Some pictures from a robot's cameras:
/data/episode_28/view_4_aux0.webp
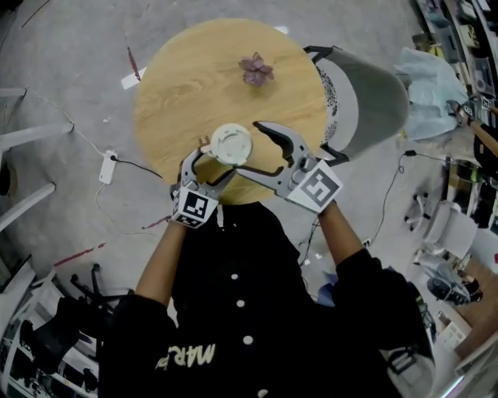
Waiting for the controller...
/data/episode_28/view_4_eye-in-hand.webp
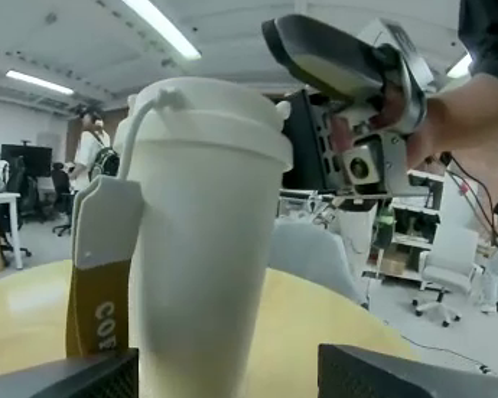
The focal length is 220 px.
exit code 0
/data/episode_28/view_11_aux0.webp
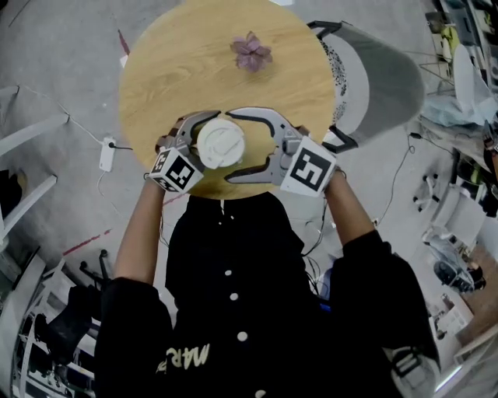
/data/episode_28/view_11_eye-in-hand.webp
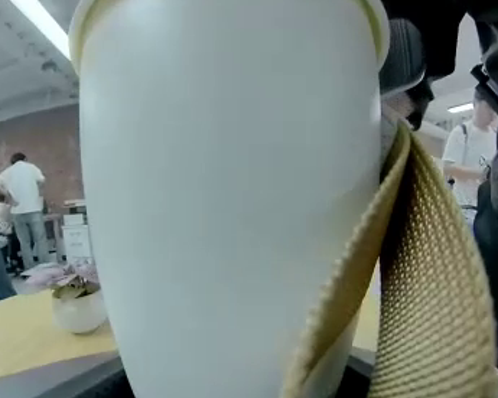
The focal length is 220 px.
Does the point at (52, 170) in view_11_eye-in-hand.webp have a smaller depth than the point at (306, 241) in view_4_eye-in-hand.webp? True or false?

false

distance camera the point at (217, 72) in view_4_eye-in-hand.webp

359 cm

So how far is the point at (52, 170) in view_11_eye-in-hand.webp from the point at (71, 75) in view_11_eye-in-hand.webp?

156 cm

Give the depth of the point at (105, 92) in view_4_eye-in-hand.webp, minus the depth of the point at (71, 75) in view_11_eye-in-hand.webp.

143 cm

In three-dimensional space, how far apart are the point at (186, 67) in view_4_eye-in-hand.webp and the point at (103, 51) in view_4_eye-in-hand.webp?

135 cm

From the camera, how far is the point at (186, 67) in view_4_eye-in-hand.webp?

342 cm

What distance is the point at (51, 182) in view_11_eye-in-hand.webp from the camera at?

285 cm

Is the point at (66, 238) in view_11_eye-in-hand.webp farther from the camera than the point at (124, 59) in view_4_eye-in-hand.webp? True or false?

false

